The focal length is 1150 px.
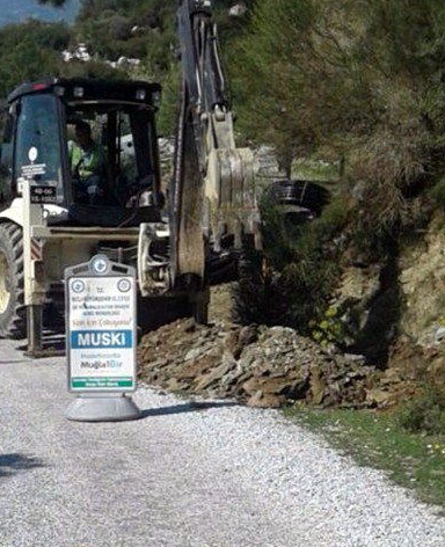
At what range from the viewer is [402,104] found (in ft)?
52.4

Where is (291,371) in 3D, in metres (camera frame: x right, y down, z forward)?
(0.69, 0.98, 11.59)

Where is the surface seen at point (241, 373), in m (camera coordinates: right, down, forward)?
(0.20, 1.02, 11.70)

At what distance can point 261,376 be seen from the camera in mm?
11562

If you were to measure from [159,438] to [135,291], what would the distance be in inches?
64.4

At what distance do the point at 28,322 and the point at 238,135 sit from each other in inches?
219

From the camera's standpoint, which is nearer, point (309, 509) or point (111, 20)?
point (309, 509)

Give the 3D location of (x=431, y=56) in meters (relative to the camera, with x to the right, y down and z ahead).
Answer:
(2.74, -2.83, 15.74)

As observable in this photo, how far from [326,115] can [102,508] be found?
10.6m

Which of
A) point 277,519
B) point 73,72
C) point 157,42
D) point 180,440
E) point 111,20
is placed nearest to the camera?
point 277,519

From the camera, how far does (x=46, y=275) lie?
14.3 metres

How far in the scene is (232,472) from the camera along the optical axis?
8.28 meters

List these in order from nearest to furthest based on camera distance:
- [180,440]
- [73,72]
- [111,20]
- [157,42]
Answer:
[180,440]
[157,42]
[73,72]
[111,20]

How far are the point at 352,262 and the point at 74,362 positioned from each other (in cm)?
702

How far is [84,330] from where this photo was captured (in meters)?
10.4

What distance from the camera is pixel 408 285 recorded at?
15822 millimetres

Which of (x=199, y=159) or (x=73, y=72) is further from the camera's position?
(x=73, y=72)

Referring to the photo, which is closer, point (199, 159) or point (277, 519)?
point (277, 519)

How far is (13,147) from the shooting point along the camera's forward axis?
1524 cm

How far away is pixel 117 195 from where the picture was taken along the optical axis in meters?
14.7

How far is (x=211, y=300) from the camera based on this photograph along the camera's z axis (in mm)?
15955

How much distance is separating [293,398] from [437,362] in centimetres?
337

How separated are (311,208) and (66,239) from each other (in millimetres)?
4393
